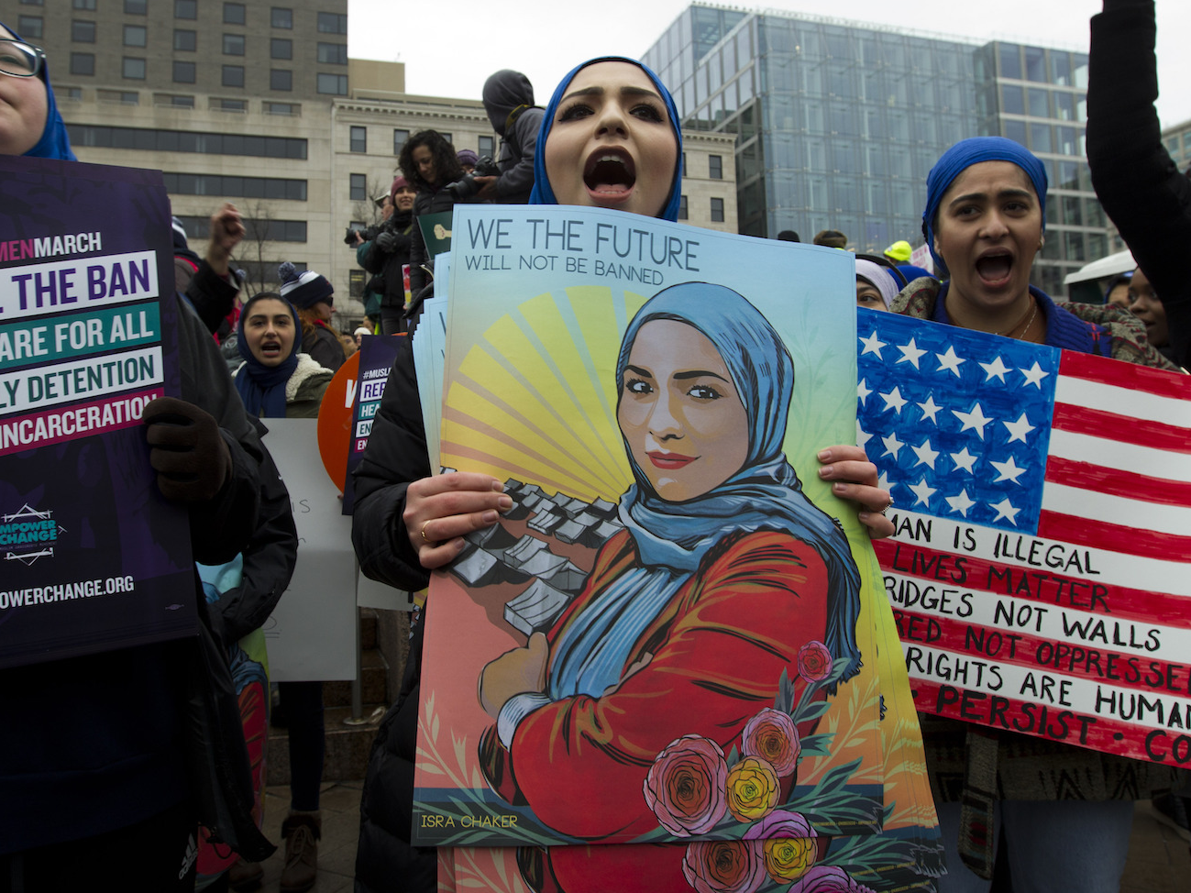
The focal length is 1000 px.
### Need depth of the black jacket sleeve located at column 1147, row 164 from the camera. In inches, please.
Around 49.3 in.

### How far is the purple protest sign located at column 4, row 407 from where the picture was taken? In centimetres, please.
It's 85.0 cm away.

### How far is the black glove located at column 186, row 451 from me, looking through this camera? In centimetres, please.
Depth: 90.3 cm.

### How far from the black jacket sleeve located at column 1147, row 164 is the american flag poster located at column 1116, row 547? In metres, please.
Just about 0.483 m.

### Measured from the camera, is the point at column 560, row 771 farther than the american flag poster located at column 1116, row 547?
No

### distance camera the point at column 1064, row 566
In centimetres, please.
115.4 cm or so.

